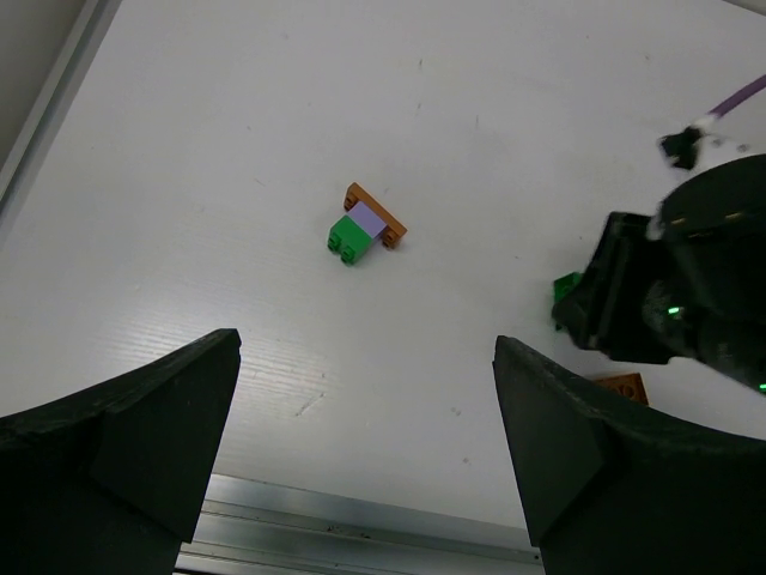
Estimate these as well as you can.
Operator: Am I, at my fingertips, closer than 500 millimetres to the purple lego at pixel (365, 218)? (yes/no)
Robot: yes
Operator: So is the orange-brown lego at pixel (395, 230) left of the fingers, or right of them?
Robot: right
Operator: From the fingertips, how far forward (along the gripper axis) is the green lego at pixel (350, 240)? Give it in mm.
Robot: 200
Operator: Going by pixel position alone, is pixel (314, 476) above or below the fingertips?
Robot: below
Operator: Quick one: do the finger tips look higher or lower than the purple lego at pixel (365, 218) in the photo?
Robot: lower
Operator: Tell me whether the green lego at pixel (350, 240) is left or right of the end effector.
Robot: left
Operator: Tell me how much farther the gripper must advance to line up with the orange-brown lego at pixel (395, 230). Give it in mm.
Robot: 215
